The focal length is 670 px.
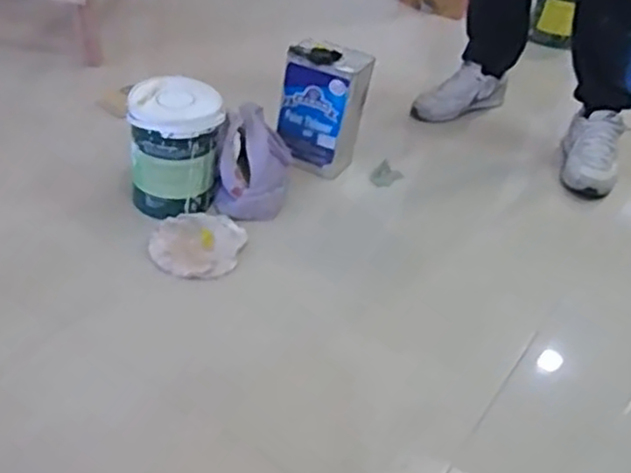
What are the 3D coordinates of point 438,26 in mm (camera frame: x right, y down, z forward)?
(376, -670, 2386)

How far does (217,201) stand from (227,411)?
55.3cm

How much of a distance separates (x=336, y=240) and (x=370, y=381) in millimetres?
428

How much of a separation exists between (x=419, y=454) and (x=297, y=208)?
25.32 inches

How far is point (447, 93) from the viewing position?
5.754 feet

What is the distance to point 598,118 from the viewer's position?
160.4 cm

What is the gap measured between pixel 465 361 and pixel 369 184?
0.414 metres

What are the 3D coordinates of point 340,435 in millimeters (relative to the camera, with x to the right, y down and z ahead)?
(33, 272, 923)

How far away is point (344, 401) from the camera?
39.44 inches

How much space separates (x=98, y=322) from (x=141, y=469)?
34.0cm

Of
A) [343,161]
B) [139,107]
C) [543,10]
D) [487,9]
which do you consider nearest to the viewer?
[139,107]

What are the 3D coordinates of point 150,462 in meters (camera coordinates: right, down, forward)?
(-0.209, 0.290, 0.820)

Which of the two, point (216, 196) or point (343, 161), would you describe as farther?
point (343, 161)

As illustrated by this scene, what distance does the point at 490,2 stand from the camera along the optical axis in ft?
5.468

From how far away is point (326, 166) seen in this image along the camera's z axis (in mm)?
1473

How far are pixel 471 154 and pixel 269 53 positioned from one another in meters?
0.934

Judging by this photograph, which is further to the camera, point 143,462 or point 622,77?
point 622,77

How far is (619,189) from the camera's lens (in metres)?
2.779

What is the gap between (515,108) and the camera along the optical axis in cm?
180.2

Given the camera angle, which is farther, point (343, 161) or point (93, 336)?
point (343, 161)

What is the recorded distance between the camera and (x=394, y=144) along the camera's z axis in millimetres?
1805

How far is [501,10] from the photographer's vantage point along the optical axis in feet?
5.512

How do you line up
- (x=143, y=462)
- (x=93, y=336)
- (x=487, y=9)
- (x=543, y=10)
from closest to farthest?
(x=143, y=462) → (x=93, y=336) → (x=487, y=9) → (x=543, y=10)
